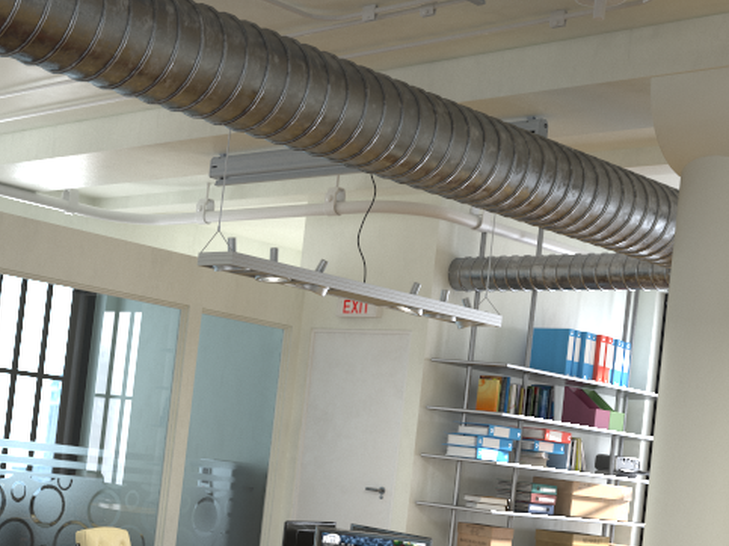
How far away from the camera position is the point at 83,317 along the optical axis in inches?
467

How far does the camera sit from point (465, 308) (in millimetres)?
10402

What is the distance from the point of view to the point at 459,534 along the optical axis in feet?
43.1

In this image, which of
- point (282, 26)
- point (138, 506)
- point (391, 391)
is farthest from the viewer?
point (391, 391)

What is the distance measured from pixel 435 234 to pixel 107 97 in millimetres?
3746

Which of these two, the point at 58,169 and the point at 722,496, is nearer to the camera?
the point at 722,496

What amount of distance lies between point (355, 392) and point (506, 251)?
2.06 meters

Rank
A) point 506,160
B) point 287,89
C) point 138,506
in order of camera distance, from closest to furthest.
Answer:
point 287,89, point 506,160, point 138,506

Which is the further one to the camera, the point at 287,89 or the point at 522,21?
the point at 522,21

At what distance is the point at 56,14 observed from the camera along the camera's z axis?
559 cm

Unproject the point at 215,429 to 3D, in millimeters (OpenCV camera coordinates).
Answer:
(-1426, 1522, 13172)

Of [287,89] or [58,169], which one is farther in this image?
[58,169]

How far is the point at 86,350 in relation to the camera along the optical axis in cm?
1190

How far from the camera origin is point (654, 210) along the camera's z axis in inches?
369

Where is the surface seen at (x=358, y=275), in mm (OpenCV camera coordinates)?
(-78, 26, 13703)

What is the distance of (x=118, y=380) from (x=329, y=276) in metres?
3.70

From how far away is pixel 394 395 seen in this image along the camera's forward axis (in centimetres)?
1322

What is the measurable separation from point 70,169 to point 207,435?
2921 mm

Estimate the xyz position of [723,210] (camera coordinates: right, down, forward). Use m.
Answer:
(1.94, -0.33, 8.37)

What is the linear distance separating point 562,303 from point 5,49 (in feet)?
32.7

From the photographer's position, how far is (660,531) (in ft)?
27.0

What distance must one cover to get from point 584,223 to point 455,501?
4.81 meters

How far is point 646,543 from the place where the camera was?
27.3ft
